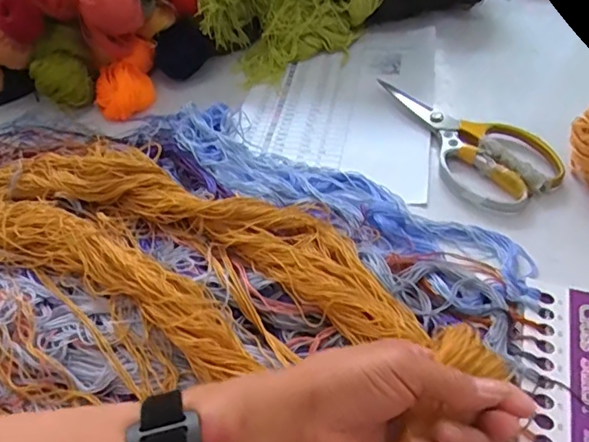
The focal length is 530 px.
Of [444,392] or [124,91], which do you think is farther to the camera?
[124,91]

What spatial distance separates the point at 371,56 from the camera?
2.090 ft

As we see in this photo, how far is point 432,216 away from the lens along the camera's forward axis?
467mm

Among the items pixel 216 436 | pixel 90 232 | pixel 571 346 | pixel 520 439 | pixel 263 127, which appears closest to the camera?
pixel 216 436

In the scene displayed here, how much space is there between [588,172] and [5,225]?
1.645ft

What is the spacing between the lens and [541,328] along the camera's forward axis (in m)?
0.38

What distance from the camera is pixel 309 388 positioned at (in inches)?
10.94

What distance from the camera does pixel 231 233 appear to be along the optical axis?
43.1 cm

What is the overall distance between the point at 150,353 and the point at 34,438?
0.13 m

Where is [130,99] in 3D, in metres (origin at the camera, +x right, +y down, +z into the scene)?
(-0.188, -0.140, 0.605)

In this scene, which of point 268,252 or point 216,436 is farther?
point 268,252

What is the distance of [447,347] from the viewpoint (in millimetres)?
316

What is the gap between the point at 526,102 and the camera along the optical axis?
583 mm

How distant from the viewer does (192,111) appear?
0.55 meters

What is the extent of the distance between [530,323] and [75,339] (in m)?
0.33

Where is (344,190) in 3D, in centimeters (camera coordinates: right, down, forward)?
(4.6, -2.8, 49.3)

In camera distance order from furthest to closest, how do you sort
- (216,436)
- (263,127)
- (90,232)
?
(263,127) > (90,232) > (216,436)

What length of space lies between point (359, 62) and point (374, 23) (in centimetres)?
7.5

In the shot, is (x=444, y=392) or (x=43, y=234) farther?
(x=43, y=234)

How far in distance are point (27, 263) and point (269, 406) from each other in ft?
0.90

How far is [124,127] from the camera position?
24.12 inches

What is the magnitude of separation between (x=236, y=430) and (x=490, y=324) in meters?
0.21

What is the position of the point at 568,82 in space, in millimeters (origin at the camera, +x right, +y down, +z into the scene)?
(303, -153, 589)
